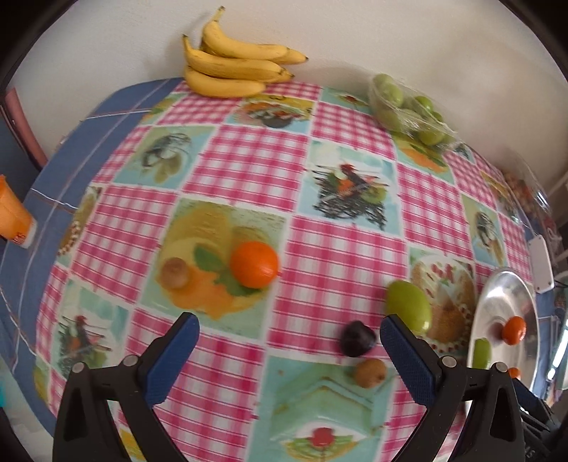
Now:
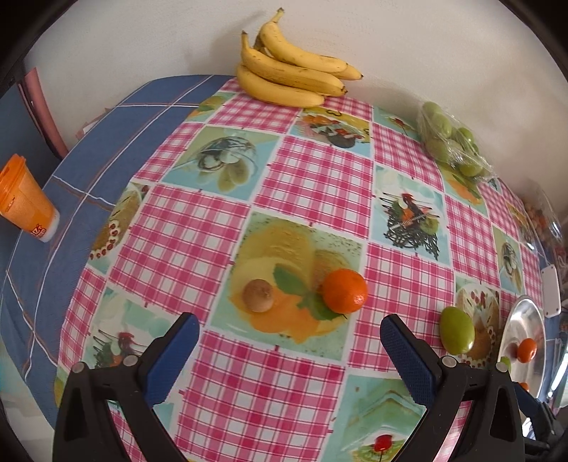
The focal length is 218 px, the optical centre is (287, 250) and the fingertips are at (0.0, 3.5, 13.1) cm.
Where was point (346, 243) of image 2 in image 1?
[267, 218]
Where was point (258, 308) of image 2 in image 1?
[173, 284]
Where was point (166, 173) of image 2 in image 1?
[116, 174]
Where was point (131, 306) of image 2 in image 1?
[84, 292]
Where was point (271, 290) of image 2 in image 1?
[184, 267]
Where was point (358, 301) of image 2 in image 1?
[265, 273]
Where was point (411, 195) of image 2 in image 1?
[352, 165]
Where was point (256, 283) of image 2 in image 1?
[170, 261]
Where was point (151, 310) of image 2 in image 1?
[98, 294]
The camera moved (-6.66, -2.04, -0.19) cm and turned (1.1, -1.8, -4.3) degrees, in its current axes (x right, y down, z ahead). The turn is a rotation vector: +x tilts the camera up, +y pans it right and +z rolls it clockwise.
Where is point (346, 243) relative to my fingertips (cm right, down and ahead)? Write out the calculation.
Match in image 1: (267, 218)
Lens distortion: small
Corrected for the turn = (267, 218) rotated by (-1.1, 1.8, 4.3) degrees = (276, 221)
Shift in x = 276 - 346 = -70 px
Pixels from centre = 276 - 287 = -11 px
Depth = (focal length * move right - pixels from centre * move ahead) / shift = (218 * (-6.66) - (-11) * (-0.19)) / (-70) = (-1451.88 - 2.09) / (-70) = -1453.97 / (-70) = 20.8 cm
Right of the camera = (x - centre x) * depth / focal length = (346 - 287) * 20.8 / 218 = 5.6 cm
Down from the camera = (y - centre y) * depth / focal length = (243 - 250) * 20.8 / 218 = -0.7 cm
From the fingertips = (right, down, depth) - fingertips = (5.6, -0.7, 20.8) - (0.0, 3.5, 13.1) = (5.6, -4.2, 7.7) cm
Between the fingers? no
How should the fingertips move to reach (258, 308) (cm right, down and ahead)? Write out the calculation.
Match in image 1: (173, 284)
Lens distortion: too large to triangulate
Depth by eye ≈ 16.0 cm
Right of the camera ≈ -2.2 cm
Down from the camera ≈ 4.4 cm
From the fingertips = (right, down, depth) - fingertips = (-2.2, 4.4, 16.0) - (0.0, 3.5, 13.1) = (-2.2, 0.9, 2.9) cm
Between the fingers? no
